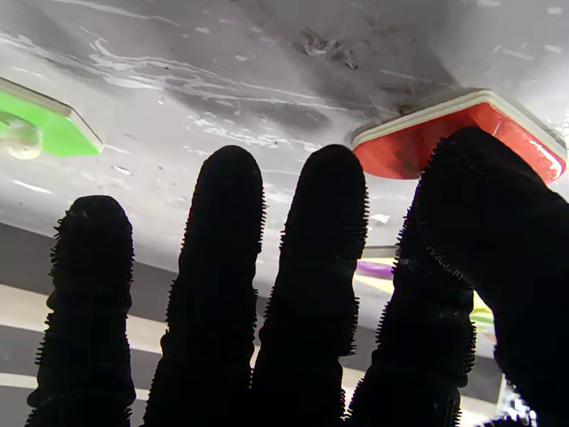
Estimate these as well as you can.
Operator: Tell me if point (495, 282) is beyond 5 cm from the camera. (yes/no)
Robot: Yes.
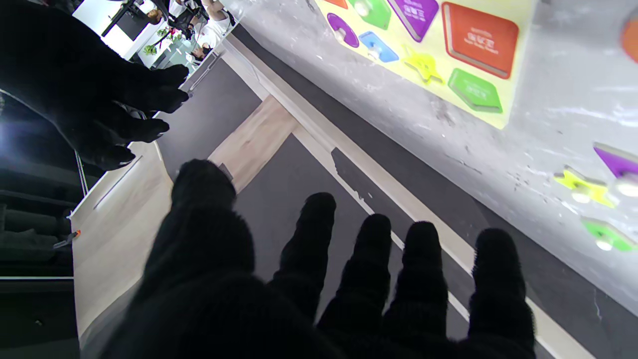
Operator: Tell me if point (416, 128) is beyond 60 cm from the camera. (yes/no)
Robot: No.
